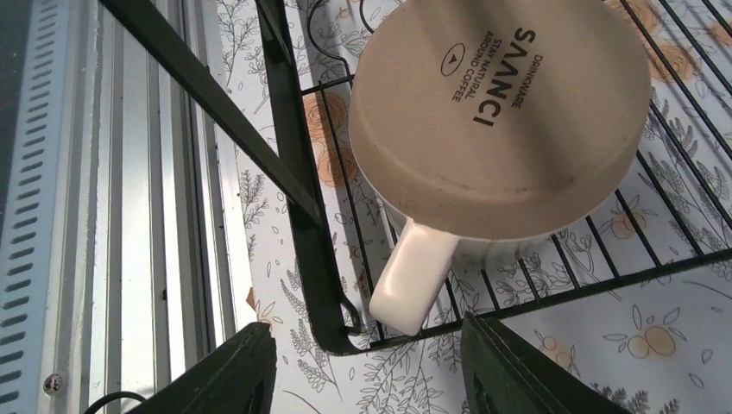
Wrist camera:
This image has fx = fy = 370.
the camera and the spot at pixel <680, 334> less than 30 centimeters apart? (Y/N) Y.
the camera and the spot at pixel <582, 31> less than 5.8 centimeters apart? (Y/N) N.
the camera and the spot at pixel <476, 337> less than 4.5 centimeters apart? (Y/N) N.
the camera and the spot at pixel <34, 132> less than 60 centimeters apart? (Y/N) Y.
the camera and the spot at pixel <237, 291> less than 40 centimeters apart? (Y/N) Y.
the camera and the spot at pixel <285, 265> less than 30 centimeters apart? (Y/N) Y.
